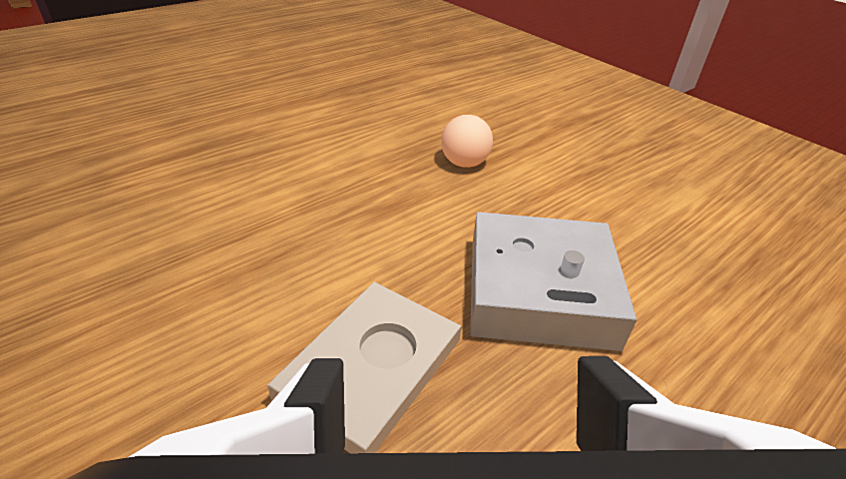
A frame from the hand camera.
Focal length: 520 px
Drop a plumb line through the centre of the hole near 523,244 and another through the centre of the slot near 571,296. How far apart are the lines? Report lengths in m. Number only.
0.048
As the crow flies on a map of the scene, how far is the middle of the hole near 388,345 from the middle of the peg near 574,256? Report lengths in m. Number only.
0.114
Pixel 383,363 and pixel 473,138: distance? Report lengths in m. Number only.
0.207
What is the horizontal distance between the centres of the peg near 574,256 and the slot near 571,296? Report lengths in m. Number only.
0.021
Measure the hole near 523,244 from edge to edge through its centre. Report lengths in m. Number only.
0.013
